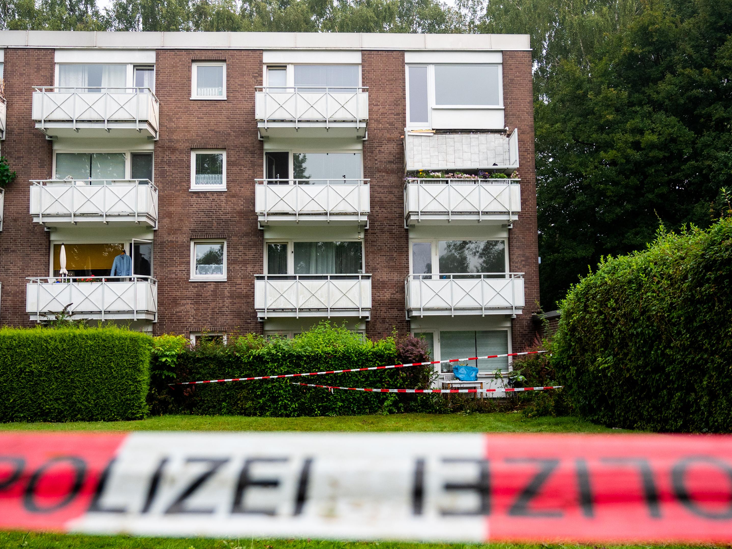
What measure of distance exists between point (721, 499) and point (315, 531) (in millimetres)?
2001

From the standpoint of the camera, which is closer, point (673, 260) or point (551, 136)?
point (673, 260)

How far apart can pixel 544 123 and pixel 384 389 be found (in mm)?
20628

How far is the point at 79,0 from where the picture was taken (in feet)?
131

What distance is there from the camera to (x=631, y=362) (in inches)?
410

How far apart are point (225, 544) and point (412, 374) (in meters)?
11.8

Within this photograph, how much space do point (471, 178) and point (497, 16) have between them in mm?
18415

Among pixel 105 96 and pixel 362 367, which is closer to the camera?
pixel 362 367

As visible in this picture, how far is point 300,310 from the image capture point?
21.8 metres

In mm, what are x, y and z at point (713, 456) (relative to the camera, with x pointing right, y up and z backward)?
(1775, -931, -3520)

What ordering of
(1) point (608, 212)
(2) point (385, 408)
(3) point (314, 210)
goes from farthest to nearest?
(1) point (608, 212) > (3) point (314, 210) > (2) point (385, 408)

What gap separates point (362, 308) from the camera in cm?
2188

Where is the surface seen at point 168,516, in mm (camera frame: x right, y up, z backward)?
(-1001, -1225, -3634)

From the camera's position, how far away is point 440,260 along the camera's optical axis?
2329 centimetres

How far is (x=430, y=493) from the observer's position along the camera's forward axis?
351 cm

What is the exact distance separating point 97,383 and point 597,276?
1057 centimetres

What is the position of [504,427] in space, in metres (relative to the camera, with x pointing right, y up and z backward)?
(2.55, -2.81, -12.88)

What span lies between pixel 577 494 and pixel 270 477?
5.08 ft

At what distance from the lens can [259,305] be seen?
21.7m

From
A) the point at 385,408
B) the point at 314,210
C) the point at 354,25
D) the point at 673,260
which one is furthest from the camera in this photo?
the point at 354,25

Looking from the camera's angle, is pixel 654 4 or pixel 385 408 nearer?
pixel 385 408

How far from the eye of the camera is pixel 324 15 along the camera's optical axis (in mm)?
40086

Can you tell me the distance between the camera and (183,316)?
22.5m
